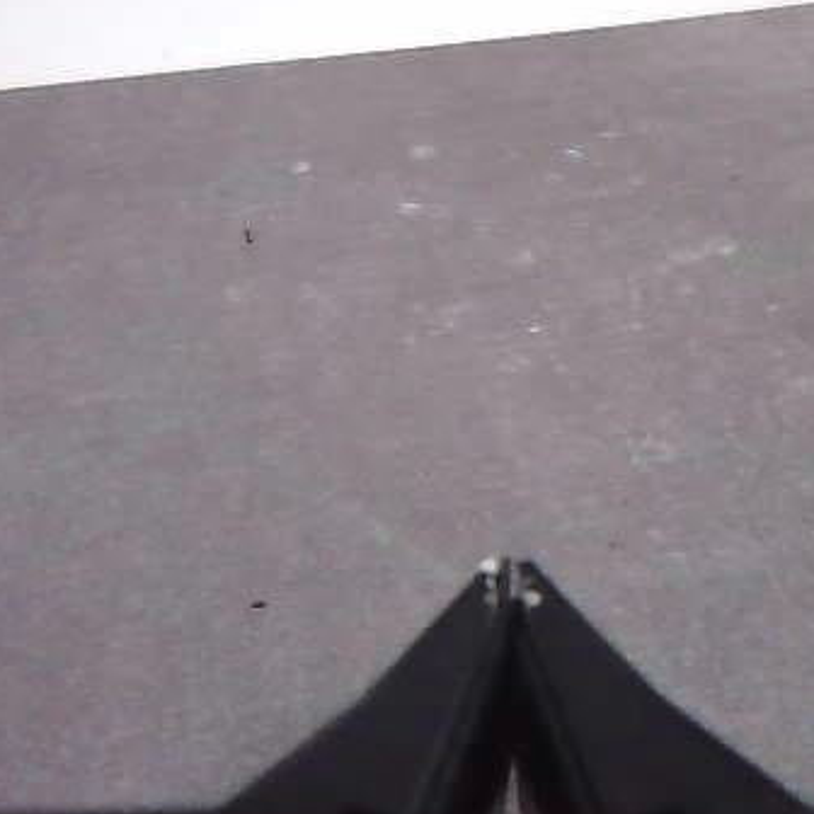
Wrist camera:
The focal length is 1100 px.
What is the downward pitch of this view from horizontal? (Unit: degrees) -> Roughly 34°.
